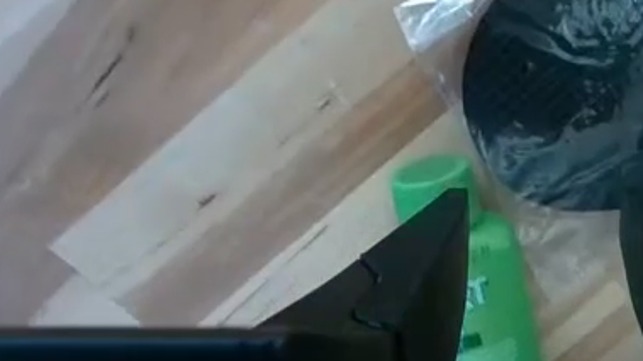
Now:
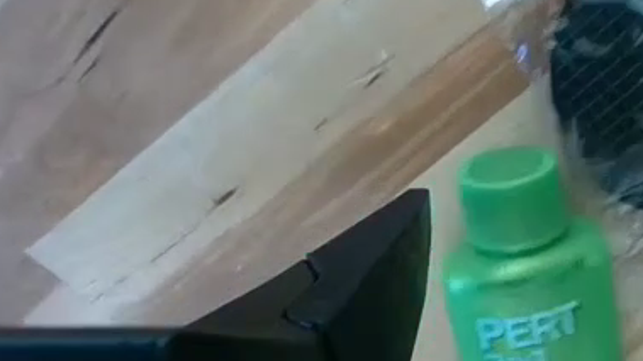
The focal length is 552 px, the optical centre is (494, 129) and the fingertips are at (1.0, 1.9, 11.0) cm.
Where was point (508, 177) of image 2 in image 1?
[427, 179]
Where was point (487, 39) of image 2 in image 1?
[414, 71]
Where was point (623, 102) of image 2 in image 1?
[523, 119]
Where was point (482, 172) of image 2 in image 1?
[409, 175]
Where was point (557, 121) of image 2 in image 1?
[471, 134]
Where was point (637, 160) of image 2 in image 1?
[537, 165]
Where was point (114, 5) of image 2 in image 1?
[120, 50]
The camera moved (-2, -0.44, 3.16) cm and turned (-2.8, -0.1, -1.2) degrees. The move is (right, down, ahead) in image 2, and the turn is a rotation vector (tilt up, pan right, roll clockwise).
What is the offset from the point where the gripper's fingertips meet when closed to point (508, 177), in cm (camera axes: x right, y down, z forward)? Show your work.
In image 1: (427, 179)
Lens distortion: small
Corrected for the turn = (427, 179) rotated by (2.8, 0.1, 1.2) degrees = (427, 150)
Parallax in x = 427 - 508 = -81 px
Pixels from centre = 427 - 494 = -67 px
Depth = (focal length · move right - pixels from centre · move ahead) / parallax = (552 · (-2) - (-67) · 3.16) / (-81) = (-1104 - (-211.72)) / (-81) = -892.28 / (-81) = 11.0 cm
Right of the camera = (x - centre x) · depth / focal length = (508 - 494) · 11.0 / 552 = 0.3 cm
Down from the camera = (y - centre y) · depth / focal length = (177 - 129) · 11.0 / 552 = 1.0 cm
Offset = (right, down, depth) - fingertips = (0.3, 1.0, 11.0) - (1.0, 1.9, 11.0) = (-0.7, -0.9, 0.0) cm
Is that point where the fingertips would close? yes
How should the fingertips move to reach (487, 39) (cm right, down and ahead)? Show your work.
In image 1: (414, 71)
Lens distortion: small
Corrected for the turn = (414, 71) rotated by (2.8, 0.1, 1.2) degrees = (416, 42)
Parallax in x = 416 - 487 = -71 px
Pixels from centre = 416 - 494 = -78 px
Depth = (focal length · move right - pixels from centre · move ahead) / parallax = (552 · (-2) - (-78) · 3.16) / (-71) = (-1104 - (-246.48)) / (-71) = -857.52 / (-71) = 12.1 cm
Right of the camera = (x - centre x) · depth / focal length = (487 - 494) · 12.1 / 552 = -0.2 cm
Down from the camera = (y - centre y) · depth / focal length = (39 - 129) · 12.1 / 552 = -2.0 cm
Offset = (right, down, depth) - fingertips = (-0.2, -2.0, 12.1) - (1.0, 1.9, 11.0) = (-1.2, -3.9, 1.1) cm
Is that point where the fingertips would close? no
